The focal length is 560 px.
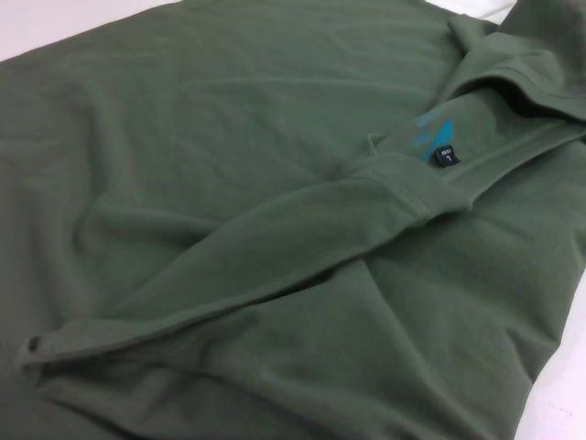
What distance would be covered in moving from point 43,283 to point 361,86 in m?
0.256

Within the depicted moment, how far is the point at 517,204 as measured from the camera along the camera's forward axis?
31.6cm

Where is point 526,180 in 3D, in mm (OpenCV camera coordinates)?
(141, -25, 332)

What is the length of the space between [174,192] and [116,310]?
0.084 metres

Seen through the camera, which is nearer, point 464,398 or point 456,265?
point 464,398

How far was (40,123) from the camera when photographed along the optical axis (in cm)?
36.7

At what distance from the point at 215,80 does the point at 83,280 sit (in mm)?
197

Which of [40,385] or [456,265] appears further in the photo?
[456,265]

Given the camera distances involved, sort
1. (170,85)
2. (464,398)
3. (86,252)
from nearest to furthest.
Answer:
(464,398) < (86,252) < (170,85)

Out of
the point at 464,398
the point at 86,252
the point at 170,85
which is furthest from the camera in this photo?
the point at 170,85

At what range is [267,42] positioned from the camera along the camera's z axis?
0.456 meters

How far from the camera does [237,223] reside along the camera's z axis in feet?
0.975

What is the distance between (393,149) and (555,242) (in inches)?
4.29

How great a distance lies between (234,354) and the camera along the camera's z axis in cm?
24.9

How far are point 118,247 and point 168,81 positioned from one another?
0.166m

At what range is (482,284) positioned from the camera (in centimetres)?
28.0

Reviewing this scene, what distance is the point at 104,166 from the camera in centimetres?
33.7

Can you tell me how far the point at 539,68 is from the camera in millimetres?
392

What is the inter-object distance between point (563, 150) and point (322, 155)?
0.485 feet

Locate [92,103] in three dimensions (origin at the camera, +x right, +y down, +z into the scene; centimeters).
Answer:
(-13.3, -8.2, 38.6)

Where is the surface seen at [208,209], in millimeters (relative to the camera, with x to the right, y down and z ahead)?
(-44, -8, 312)

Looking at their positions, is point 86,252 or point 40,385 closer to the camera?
point 40,385

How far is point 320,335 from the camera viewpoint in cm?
25.3
